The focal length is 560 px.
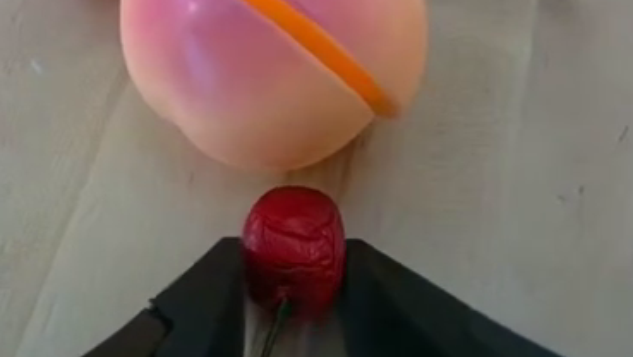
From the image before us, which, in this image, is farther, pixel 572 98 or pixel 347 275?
pixel 572 98

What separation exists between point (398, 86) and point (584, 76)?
0.197 ft

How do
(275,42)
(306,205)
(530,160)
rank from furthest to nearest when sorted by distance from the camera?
(530,160)
(306,205)
(275,42)

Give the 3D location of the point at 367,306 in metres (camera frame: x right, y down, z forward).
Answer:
(0.008, 0.020, 0.089)

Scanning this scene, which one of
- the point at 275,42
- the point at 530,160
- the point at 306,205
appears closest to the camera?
the point at 275,42

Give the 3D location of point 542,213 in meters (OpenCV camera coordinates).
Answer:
(0.046, 0.007, 0.121)

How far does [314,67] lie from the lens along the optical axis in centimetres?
8.6

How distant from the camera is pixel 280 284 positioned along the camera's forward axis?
0.332ft

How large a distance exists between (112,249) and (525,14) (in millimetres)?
109

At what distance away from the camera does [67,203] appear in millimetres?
114

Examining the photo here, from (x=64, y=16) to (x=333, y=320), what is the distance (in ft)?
0.31

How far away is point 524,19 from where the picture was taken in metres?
0.14

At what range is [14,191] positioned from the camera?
0.373 feet

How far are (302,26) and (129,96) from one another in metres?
0.06

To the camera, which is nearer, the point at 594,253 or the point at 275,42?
the point at 275,42

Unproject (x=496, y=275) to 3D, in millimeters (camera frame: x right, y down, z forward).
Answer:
(35, 19, 116)

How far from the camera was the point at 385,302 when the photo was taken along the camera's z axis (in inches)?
3.22

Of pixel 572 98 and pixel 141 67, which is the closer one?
pixel 141 67

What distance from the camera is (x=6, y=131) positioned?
4.64 inches

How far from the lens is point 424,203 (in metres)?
0.12

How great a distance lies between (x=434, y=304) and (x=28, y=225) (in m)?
0.08

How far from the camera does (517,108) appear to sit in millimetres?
129
